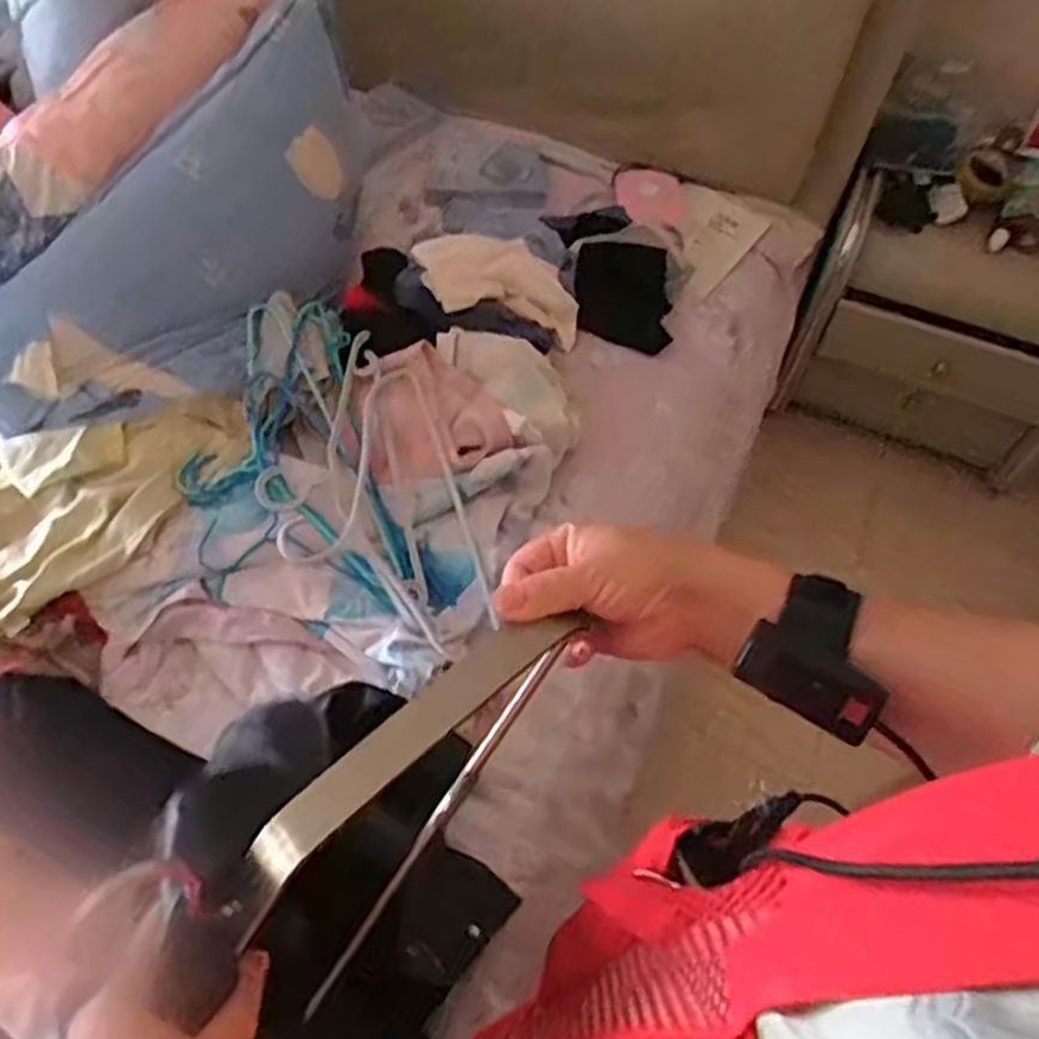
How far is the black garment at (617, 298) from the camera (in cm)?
139.2
